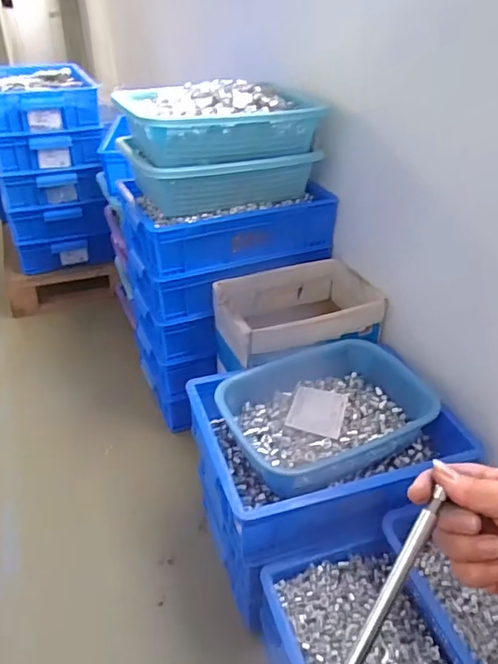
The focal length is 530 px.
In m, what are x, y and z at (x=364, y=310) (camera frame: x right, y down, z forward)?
(0.223, -0.042, 1.015)

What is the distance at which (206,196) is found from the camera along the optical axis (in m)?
1.04

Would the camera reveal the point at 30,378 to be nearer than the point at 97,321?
Yes

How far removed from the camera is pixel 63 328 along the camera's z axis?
1.63m

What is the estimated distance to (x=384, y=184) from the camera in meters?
1.06

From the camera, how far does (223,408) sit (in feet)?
2.83

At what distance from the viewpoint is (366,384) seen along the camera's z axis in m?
1.00

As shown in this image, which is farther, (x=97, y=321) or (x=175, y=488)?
(x=97, y=321)

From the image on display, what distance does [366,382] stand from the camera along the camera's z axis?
1.00 m

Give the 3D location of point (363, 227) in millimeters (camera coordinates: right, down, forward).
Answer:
(245, -222, 1125)

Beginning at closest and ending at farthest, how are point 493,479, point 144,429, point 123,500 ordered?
point 493,479 → point 123,500 → point 144,429

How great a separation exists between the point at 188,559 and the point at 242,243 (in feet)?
2.08

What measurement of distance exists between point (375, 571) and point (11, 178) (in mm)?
1353

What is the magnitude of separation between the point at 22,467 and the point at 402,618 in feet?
2.71

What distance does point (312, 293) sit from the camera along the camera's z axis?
122.4cm

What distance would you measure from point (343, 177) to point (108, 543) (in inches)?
35.30

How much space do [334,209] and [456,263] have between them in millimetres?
304

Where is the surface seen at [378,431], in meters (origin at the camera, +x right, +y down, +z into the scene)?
(0.216, 0.165, 0.878)

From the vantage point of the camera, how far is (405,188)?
3.365 ft

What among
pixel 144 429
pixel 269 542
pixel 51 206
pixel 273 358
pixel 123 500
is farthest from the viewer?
pixel 51 206

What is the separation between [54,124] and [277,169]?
0.75 meters

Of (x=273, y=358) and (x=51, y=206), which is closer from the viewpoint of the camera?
(x=273, y=358)

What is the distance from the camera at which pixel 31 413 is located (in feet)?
4.25
